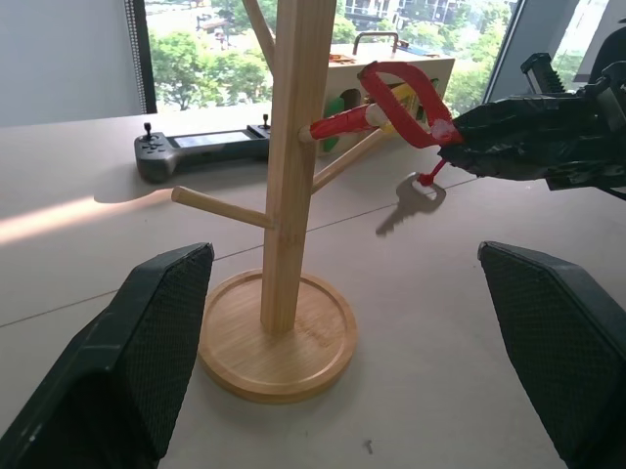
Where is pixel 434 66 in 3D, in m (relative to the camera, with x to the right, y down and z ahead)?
(0.208, -0.289, 0.655)

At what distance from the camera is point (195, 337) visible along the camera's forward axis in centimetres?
8.7

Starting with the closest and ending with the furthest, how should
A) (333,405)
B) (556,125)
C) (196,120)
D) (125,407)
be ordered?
(125,407)
(556,125)
(333,405)
(196,120)

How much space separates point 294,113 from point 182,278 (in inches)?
5.50

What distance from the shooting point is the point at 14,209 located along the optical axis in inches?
15.52

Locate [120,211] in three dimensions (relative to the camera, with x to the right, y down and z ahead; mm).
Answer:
(-207, -26, 411)

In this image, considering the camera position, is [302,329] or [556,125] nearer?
[556,125]

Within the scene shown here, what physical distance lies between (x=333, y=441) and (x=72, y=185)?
41.0 centimetres

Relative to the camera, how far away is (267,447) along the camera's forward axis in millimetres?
224

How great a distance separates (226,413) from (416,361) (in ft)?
0.490

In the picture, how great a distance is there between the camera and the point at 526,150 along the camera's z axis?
0.604 ft

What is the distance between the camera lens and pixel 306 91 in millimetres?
196

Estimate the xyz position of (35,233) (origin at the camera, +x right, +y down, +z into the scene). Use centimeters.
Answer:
(-26.6, -0.2, 36.4)

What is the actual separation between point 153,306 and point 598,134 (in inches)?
8.40

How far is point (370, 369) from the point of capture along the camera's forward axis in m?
0.286

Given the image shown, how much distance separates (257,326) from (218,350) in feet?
0.111

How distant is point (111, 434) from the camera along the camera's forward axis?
0.195 feet

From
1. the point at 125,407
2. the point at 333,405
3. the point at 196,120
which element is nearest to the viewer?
the point at 125,407

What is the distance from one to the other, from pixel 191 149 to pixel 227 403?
340mm

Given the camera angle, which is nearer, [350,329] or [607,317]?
[607,317]

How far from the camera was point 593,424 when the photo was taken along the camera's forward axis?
0.061 m

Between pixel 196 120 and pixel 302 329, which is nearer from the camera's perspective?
pixel 302 329

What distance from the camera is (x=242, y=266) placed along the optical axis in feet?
1.166
